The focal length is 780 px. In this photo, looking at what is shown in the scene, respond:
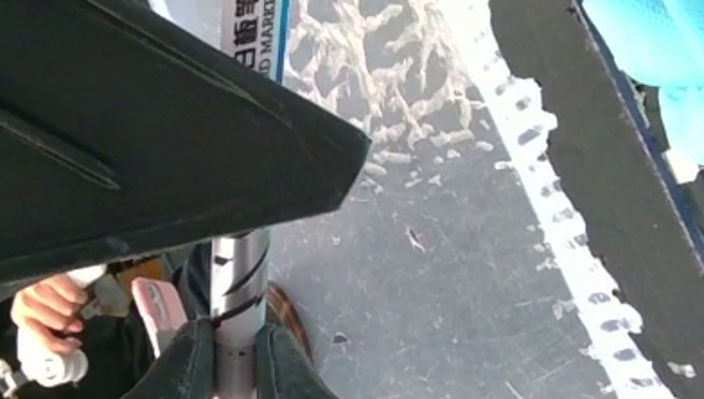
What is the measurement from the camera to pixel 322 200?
11.4 cm

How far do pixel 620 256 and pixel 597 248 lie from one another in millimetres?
11

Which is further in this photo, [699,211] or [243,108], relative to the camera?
[699,211]

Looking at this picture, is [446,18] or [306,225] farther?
[306,225]

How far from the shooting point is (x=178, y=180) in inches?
4.42

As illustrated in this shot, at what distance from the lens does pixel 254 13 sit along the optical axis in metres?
0.12

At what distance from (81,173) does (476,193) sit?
25.2 cm

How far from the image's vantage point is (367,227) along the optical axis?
44.5 centimetres

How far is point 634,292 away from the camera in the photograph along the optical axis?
0.28 meters

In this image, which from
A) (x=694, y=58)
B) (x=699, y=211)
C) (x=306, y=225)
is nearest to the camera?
(x=694, y=58)

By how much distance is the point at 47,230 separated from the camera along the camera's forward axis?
0.365 ft

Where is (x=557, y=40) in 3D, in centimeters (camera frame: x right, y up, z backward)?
(6.8, 5.3, -27.7)

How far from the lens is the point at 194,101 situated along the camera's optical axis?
0.366 feet

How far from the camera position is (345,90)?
1.380 ft

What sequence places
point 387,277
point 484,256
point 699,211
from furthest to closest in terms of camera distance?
1. point 387,277
2. point 484,256
3. point 699,211

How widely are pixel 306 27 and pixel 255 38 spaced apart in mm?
330

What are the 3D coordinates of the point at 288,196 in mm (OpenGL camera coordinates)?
(-10, 0, -114)

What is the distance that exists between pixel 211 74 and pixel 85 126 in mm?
20

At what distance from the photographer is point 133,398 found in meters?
0.10

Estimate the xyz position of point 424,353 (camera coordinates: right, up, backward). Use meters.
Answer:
(0.038, -0.084, -0.428)

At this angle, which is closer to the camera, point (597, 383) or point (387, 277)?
point (597, 383)

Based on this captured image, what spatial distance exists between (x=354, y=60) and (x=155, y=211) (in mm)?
301

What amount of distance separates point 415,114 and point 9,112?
0.27m
